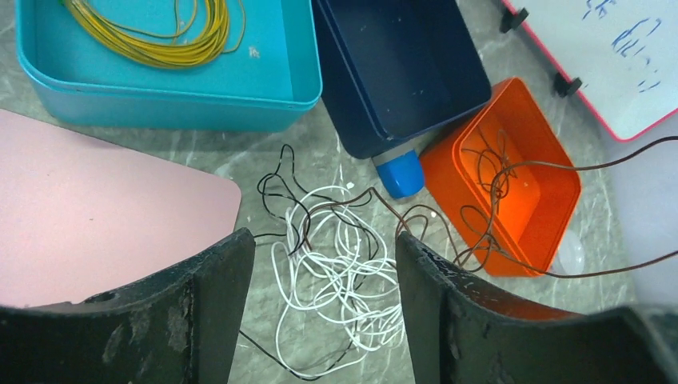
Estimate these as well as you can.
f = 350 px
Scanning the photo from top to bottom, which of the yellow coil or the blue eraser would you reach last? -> the blue eraser
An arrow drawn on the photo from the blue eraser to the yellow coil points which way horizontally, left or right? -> left
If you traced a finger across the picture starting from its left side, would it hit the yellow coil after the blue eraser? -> no
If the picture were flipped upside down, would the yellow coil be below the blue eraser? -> yes
